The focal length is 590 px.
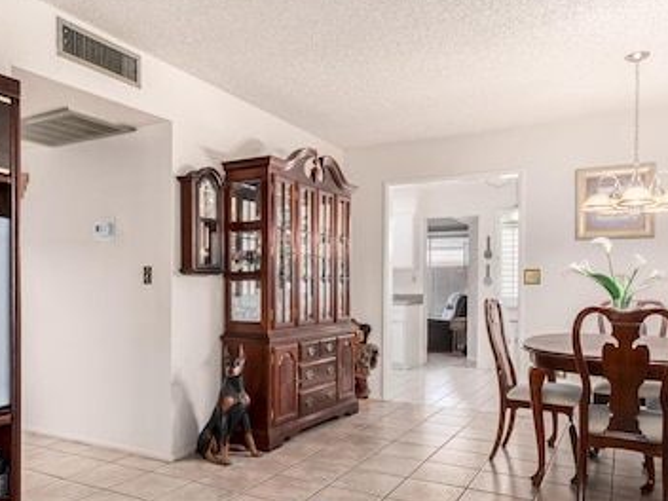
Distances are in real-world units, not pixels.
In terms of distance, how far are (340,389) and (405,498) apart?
1.83 m

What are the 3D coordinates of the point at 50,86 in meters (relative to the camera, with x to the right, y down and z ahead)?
(-1.47, -0.84, 2.99)

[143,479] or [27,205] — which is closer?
[143,479]

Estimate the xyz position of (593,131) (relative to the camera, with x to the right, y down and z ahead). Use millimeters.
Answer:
(2111, -959, 5074)

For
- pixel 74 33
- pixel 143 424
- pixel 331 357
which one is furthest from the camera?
pixel 331 357

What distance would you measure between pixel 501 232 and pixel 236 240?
5.35 meters

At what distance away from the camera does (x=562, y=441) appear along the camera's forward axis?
4.35 metres

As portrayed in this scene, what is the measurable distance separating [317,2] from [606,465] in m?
3.30

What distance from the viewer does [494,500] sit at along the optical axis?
3.10 metres

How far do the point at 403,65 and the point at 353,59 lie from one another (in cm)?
34

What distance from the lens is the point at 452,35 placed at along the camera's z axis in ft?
11.3

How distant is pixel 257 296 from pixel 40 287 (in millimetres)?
1671

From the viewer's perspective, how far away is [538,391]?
332 cm

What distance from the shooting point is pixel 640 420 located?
3.00 meters

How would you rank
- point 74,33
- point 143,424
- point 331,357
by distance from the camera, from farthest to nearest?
point 331,357, point 143,424, point 74,33

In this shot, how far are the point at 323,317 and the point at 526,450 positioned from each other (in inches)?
70.3

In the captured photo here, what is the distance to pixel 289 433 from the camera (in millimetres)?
4159

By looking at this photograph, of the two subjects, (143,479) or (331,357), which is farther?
(331,357)

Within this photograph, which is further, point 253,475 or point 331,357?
point 331,357

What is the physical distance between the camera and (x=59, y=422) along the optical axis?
4.16 metres

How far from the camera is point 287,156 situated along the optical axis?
471 centimetres

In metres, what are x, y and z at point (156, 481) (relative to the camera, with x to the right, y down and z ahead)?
(-1.04, 1.34, 3.26)

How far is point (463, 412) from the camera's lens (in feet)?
17.2
